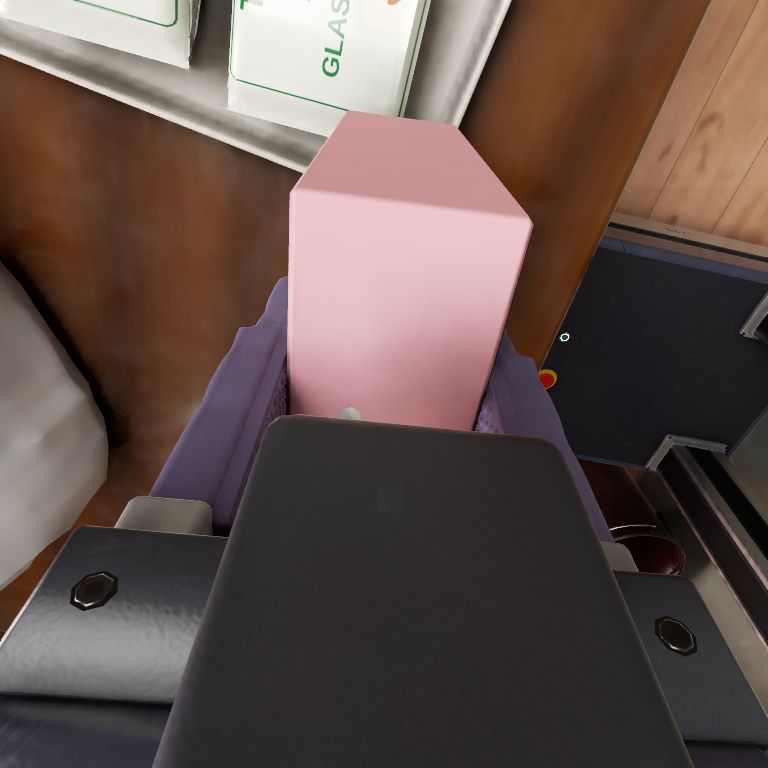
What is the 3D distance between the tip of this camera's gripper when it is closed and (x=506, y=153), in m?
0.19

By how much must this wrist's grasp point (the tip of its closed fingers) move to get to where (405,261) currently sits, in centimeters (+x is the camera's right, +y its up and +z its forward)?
(0.4, 0.0, -6.6)

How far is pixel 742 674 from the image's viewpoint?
0.06m

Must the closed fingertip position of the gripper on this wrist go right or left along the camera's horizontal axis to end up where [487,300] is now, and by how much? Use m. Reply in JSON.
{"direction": "right", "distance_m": 0.021}

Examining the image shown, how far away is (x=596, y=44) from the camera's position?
269 mm

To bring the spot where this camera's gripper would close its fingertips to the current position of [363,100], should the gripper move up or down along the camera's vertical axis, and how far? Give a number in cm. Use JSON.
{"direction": "up", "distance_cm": 10.6}

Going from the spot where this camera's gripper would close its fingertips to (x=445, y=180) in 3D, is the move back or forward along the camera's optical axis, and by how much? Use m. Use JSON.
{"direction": "back", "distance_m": 0.051}

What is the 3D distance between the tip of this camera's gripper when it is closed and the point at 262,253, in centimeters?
20.1

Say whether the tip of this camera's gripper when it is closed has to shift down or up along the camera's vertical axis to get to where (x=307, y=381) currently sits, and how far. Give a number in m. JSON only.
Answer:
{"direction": "down", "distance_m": 0.025}

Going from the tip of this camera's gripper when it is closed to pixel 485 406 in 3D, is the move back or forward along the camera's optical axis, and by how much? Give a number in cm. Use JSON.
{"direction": "back", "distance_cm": 4.7}

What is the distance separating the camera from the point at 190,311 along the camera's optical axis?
0.36m

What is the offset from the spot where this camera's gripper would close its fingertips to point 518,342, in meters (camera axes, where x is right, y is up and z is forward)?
(0.100, 0.006, 0.207)

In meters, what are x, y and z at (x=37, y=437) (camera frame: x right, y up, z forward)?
(-0.232, -0.036, 0.334)

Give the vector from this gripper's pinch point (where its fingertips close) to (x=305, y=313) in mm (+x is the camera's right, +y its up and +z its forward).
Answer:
(-18, -10, -59)

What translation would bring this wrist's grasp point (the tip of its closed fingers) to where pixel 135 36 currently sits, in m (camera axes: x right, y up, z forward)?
(-0.113, 0.132, 0.058)

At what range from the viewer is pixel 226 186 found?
31.4cm

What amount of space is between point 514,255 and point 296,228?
0.04 m

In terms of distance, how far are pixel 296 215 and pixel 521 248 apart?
0.147 ft

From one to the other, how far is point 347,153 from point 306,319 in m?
0.05

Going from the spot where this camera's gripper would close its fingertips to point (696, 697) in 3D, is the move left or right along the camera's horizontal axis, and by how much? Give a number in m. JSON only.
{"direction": "right", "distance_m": 0.033}
